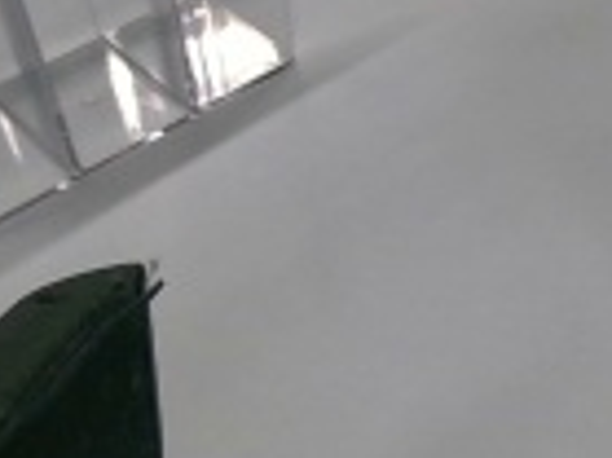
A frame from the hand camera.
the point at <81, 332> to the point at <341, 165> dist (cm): 21.0
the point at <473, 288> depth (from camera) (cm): 25.1
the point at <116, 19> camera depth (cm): 26.7
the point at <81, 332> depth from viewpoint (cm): 8.3
